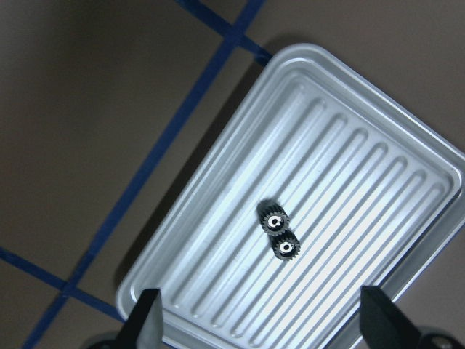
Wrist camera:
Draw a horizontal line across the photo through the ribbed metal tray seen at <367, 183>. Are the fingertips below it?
Yes
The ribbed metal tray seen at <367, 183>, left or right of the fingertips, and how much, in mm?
Right: 92 mm
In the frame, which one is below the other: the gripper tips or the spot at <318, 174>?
The gripper tips
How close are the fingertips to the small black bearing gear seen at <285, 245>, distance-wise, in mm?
112 mm
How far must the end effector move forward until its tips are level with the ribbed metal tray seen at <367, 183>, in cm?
10.9 cm
